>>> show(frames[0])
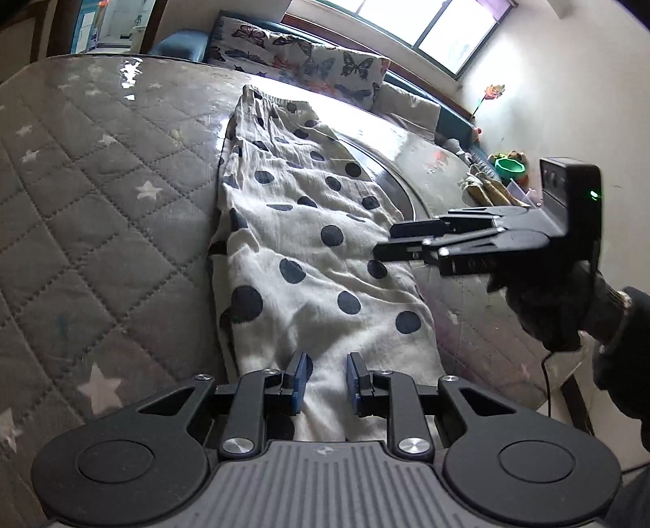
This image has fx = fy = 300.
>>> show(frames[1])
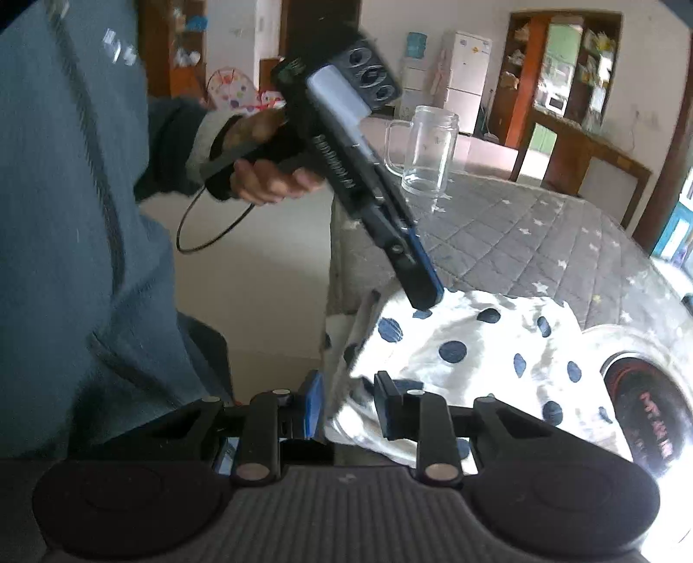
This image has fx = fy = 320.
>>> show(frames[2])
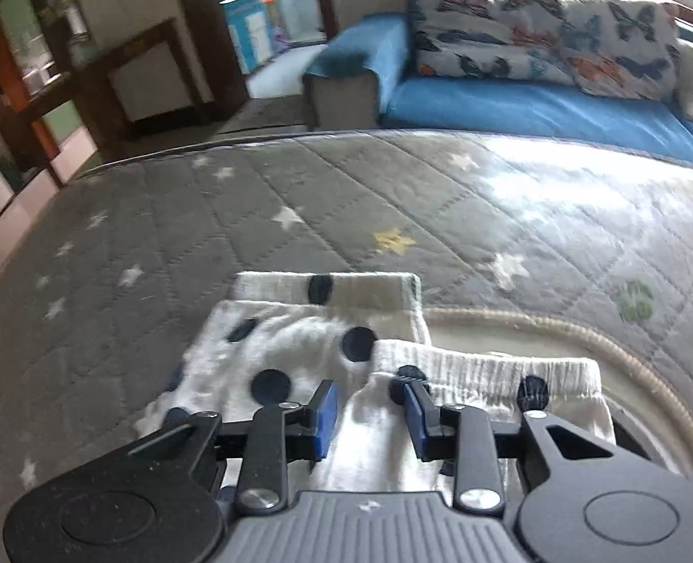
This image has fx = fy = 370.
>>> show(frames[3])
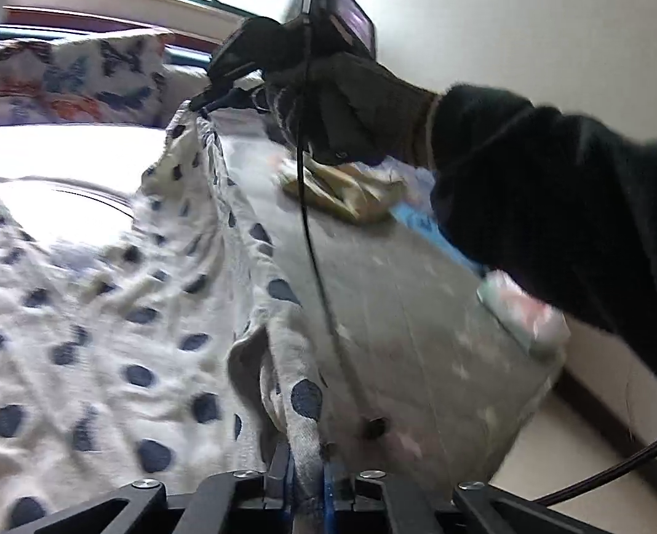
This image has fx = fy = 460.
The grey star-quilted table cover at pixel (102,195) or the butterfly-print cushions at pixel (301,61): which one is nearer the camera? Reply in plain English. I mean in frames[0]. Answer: Of the grey star-quilted table cover at pixel (102,195) and the butterfly-print cushions at pixel (301,61), the shallower in depth is the grey star-quilted table cover.
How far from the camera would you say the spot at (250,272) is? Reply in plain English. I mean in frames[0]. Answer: The distance from the camera to the spot at (250,272) is 17.2 cm.
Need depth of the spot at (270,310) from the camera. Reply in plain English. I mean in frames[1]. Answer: Measured from the camera, the spot at (270,310) is 133.2 cm away.
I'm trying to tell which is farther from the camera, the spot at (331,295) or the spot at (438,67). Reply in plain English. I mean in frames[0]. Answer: Depth comparison of the spot at (331,295) and the spot at (438,67): the farther is the spot at (438,67).
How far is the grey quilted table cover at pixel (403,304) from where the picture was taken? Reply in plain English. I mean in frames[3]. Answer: The grey quilted table cover at pixel (403,304) appears at a camera distance of 49.8 cm.
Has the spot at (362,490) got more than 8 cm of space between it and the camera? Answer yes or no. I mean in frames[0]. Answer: No.
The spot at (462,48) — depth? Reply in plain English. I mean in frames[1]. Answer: Relative to the camera, the spot at (462,48) sits at a depth of 296.2 cm.
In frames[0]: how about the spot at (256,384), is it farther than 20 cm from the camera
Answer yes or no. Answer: No.
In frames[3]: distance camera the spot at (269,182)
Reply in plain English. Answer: Relative to the camera, the spot at (269,182) sits at a depth of 69.6 cm.
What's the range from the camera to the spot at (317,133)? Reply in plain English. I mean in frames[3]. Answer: The distance from the camera to the spot at (317,133) comes out to 34.6 cm.
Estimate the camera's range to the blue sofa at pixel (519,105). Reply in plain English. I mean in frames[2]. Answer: The depth at the blue sofa at pixel (519,105) is 99.4 cm.
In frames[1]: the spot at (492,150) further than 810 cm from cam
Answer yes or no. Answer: No.
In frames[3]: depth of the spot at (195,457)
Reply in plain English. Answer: The distance from the camera to the spot at (195,457) is 22.0 cm.
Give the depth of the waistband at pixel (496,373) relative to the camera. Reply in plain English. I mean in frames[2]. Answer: The waistband at pixel (496,373) appears at a camera distance of 14.2 cm.
